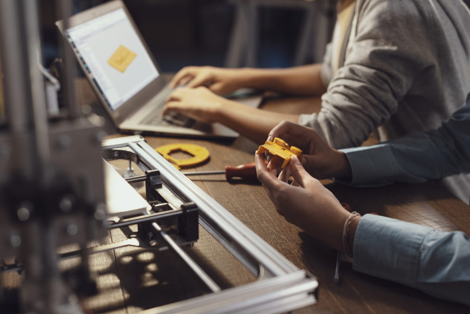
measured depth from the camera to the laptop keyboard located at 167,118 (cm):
138
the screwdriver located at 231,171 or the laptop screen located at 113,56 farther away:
laptop screen
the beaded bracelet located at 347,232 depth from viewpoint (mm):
898
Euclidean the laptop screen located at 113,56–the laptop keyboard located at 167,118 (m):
0.18
